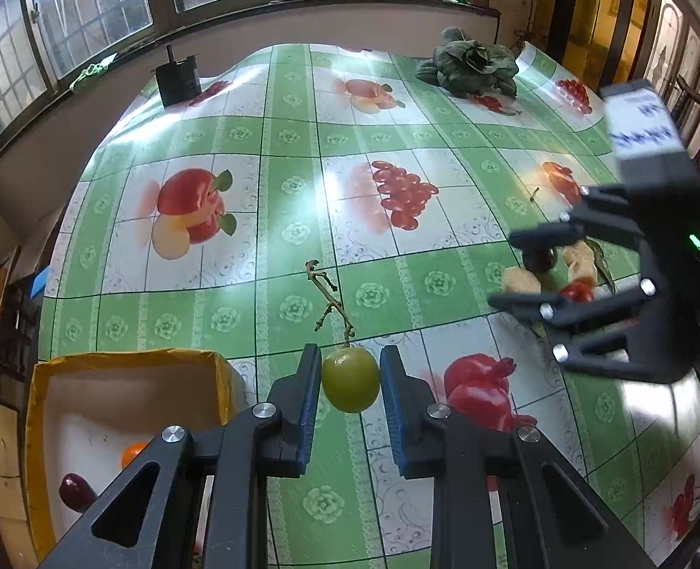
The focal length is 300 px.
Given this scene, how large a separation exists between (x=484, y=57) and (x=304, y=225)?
16.22 inches

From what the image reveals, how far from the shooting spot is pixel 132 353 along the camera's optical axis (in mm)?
135

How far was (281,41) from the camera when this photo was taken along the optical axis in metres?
0.848

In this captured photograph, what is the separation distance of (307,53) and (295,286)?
395 mm

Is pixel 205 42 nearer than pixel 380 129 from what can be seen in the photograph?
No

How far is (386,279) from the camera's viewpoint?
0.211 metres

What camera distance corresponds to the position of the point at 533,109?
380 millimetres

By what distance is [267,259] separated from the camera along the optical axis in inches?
8.85

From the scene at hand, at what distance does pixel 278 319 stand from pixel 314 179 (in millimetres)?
142

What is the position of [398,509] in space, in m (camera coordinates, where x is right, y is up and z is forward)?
(0.027, -0.125, 0.132)

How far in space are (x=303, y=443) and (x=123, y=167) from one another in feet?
1.053

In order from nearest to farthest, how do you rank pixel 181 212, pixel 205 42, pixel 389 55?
pixel 181 212, pixel 389 55, pixel 205 42

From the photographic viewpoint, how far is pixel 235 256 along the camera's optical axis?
0.227 m

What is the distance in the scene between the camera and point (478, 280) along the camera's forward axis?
20.8 cm

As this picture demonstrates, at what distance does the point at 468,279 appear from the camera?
20.9 cm

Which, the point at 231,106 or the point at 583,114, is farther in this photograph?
the point at 583,114

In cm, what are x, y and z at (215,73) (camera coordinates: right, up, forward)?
(-52.1, 81.9, 87.7)

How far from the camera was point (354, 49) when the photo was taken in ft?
1.342

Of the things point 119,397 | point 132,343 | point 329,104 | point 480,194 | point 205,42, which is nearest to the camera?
point 119,397

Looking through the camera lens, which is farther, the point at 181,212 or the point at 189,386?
the point at 181,212

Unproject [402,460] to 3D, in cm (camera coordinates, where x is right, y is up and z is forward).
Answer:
(1.4, -4.6, 6.8)

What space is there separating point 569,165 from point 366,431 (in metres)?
0.389

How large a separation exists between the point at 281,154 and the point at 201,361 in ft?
0.713
